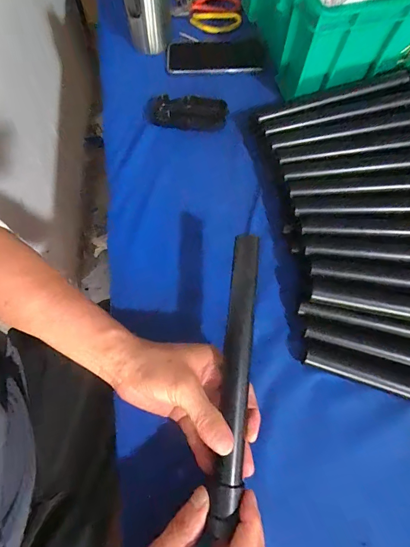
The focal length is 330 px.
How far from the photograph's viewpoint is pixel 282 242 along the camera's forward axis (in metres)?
0.416

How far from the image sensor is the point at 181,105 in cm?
48.5

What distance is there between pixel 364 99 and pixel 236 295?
340mm

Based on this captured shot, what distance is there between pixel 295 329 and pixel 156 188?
10.02 inches

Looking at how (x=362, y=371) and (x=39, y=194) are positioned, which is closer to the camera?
(x=362, y=371)

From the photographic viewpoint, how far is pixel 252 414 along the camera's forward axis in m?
0.306

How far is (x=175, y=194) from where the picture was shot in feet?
1.461

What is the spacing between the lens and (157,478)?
44.3cm

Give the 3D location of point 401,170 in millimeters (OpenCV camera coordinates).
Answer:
(236, -129, 423)

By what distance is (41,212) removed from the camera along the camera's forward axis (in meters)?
0.847

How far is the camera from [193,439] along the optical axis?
1.057 ft

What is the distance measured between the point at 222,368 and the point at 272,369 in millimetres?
88

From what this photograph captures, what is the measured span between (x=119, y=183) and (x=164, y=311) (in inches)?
7.76

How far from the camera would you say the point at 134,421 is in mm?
340

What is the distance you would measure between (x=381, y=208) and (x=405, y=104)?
0.552 feet

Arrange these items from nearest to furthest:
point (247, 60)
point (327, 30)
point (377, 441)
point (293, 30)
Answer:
1. point (377, 441)
2. point (327, 30)
3. point (293, 30)
4. point (247, 60)

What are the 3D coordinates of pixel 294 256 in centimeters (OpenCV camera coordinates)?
(10.2, -2.3, 40.6)

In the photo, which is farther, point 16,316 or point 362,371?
point 362,371

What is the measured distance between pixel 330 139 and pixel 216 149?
149 millimetres

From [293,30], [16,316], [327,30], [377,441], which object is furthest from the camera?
[293,30]

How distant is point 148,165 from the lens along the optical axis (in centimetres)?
46.7

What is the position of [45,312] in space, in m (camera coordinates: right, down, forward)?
(-0.157, 0.037, 0.312)

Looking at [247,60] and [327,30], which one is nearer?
[327,30]
